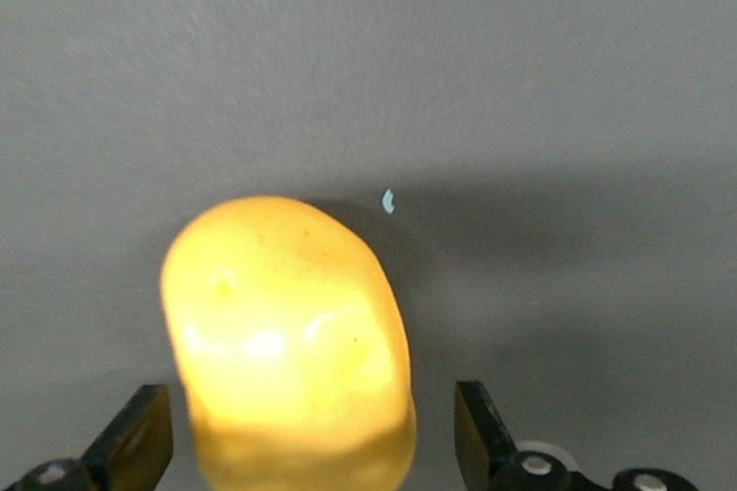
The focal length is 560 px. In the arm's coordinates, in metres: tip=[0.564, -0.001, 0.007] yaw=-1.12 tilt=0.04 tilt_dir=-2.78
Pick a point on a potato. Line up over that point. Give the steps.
Potato: pixel (288, 352)
Where the gripper would land: (314, 424)
Offset right in the image ~ -0.003 m
Offset up in the image ~ 0.036 m
Image right, in the arm's axes = (cos(yaw), sin(yaw)) = (cos(-1.12), sin(-1.12)) = (0.436, -0.900)
Image up, in the arm's axes = (-sin(yaw), cos(yaw)) = (0.900, 0.436)
Move = offset right * image right + offset up * image up = -0.003 * (0.436, -0.900) + 0.036 * (0.900, 0.436) = (0.031, 0.018) m
New position = tip + move = (0.564, -0.001) + (0.031, 0.018) = (0.595, 0.017) m
Length of the move = sqrt(0.031**2 + 0.018**2) = 0.036 m
Lined up already (within 0.02 m)? 0.036 >= 0.02, so no
